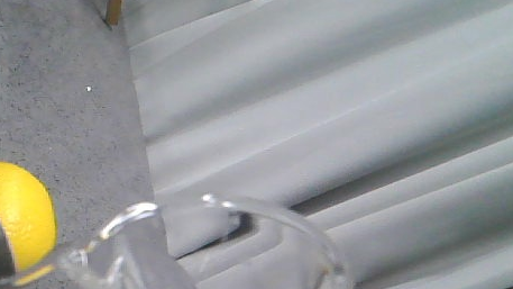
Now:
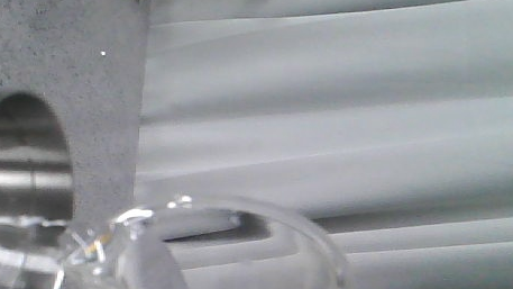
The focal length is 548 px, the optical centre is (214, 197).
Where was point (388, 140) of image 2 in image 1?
[390, 87]
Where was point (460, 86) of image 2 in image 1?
[448, 11]
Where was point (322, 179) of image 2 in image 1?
[334, 145]
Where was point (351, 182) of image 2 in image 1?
[364, 140]
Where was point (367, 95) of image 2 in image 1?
[357, 49]
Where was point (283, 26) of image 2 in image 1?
[255, 8]
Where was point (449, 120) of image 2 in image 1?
[446, 49]
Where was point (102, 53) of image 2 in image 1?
[88, 88]
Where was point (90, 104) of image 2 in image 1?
[88, 140]
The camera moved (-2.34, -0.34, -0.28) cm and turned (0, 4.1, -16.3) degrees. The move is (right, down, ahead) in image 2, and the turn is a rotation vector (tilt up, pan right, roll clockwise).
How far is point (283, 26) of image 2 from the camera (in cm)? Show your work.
In image 1: (255, 8)
Lens distortion: small
Without the rotation = (255, 8) rotated by (0, -4.1, 16.3) degrees = (267, 23)
Disparity in x = 267 - 283 = -16 px
Pixels from centre = 267 - 214 = 53 px
Depth = (focal length · move right - pixels from centre · move ahead) / disparity = (548 · (-2.34) - 53 · (-0.28)) / (-16) = (-1282.32 - (-14.84)) / (-16) = -1267.48 / (-16) = 79.2 cm
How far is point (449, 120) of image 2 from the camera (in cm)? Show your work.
In image 1: (446, 49)
Lens distortion: small
Without the rotation = (446, 49) rotated by (0, -4.1, 16.3) degrees = (432, 117)
Disparity in x = 432 - 449 = -17 px
Pixels from centre = 432 - 214 = 218 px
Depth = (focal length · move right - pixels from centre · move ahead) / disparity = (548 · (-2.34) - 218 · (-0.28)) / (-17) = (-1282.32 - (-61.04)) / (-17) = -1221.28 / (-17) = 71.8 cm
